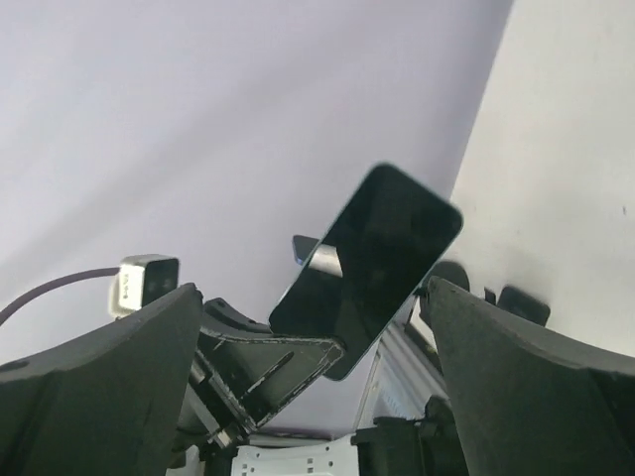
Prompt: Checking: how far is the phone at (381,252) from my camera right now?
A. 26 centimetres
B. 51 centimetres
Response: A. 26 centimetres

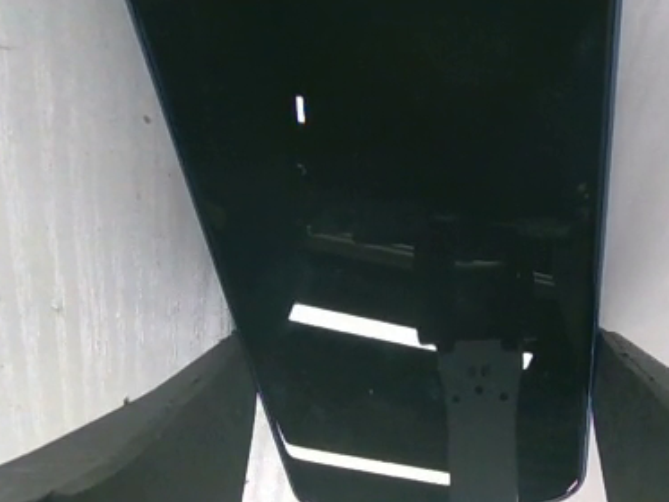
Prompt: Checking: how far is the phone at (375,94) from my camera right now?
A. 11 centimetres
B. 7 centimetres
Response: A. 11 centimetres

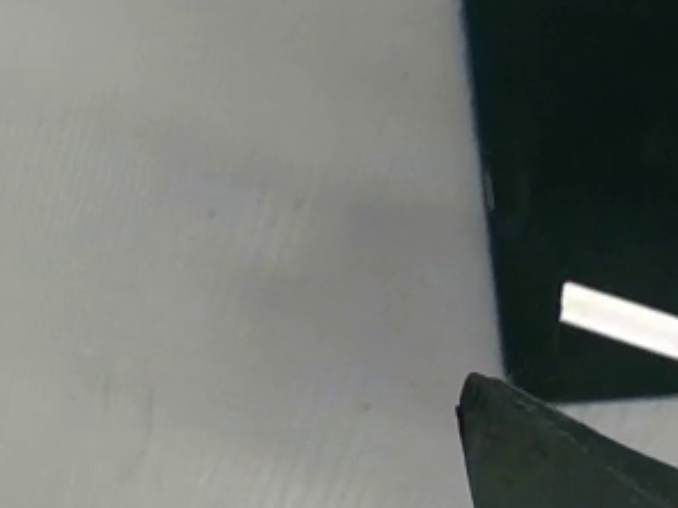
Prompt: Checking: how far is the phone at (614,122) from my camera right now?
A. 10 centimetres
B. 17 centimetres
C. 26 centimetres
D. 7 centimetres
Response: C. 26 centimetres

